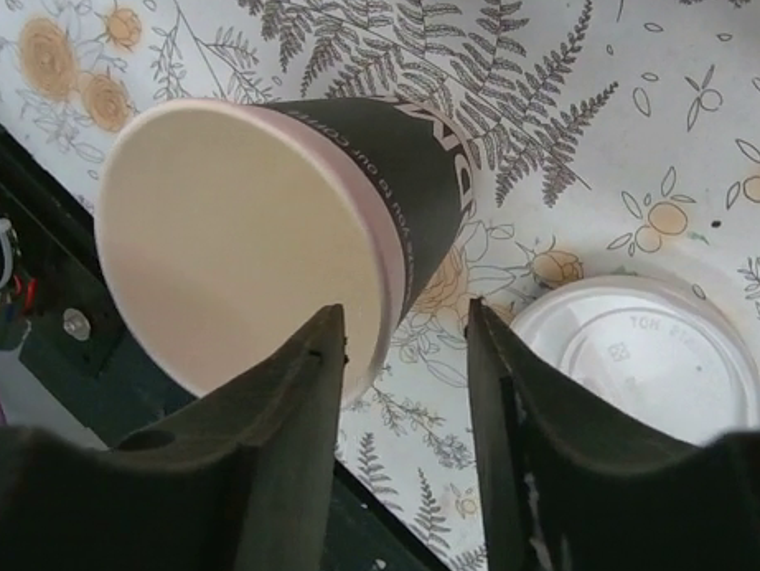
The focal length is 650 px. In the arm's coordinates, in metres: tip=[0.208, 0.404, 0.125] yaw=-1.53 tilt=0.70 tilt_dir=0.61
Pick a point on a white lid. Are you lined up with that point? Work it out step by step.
White lid: at (632, 337)
Going straight down, the gripper lands at: (527, 211)
Error right in the picture ≈ 0.042 m
Error up in the picture ≈ -0.040 m
Picture right, in the arm's axes = (cos(yaw), sin(yaw)) = (cos(-1.53), sin(-1.53)) = (0.041, -0.999)
Picture up, in the arm's axes = (-sin(yaw), cos(yaw)) = (0.999, 0.041)
Move = error right * picture right + error up * picture up = 0.042 * (0.041, -0.999) + (-0.040) * (0.999, 0.041) = (-0.038, -0.044) m
Goal = tip + move = (0.208, 0.404) + (-0.038, -0.044) = (0.170, 0.360) m
Length of the move = sqrt((-0.038)^2 + (-0.044)^2) = 0.058 m
Lined up (within 0.02 m)? 0.058 >= 0.02, so no
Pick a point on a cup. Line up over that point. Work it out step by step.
Cup: at (248, 217)
Going straight down, the gripper lands at: (527, 211)
Error right in the picture ≈ -0.048 m
Error up in the picture ≈ 0.017 m
Picture right, in the arm's axes = (cos(yaw), sin(yaw)) = (cos(-1.53), sin(-1.53)) = (0.041, -0.999)
Picture up, in the arm's axes = (-sin(yaw), cos(yaw)) = (0.999, 0.041)
Move = error right * picture right + error up * picture up = -0.048 * (0.041, -0.999) + 0.017 * (0.999, 0.041) = (0.015, 0.049) m
Goal = tip + move = (0.208, 0.404) + (0.015, 0.049) = (0.223, 0.453) m
Length of the move = sqrt(0.015^2 + 0.049^2) = 0.051 m
Lined up already (within 0.02 m)? 0.051 >= 0.02, so no
